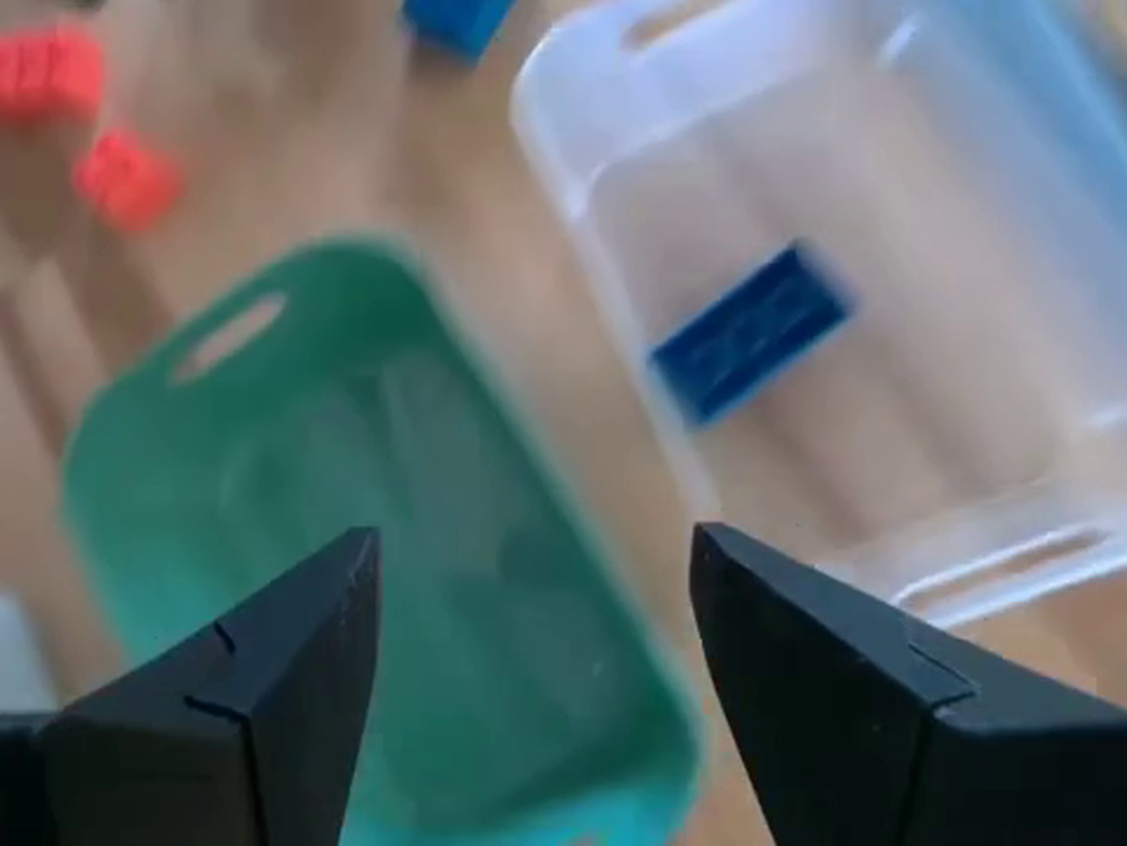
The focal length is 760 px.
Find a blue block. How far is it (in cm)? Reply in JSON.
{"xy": [778, 313], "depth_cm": 25.9}
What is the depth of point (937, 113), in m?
0.275
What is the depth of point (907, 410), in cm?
27.1
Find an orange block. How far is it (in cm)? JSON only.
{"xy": [125, 177], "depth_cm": 32.4}
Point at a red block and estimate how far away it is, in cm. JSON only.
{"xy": [31, 69], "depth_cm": 34.2}
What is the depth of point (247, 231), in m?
0.333
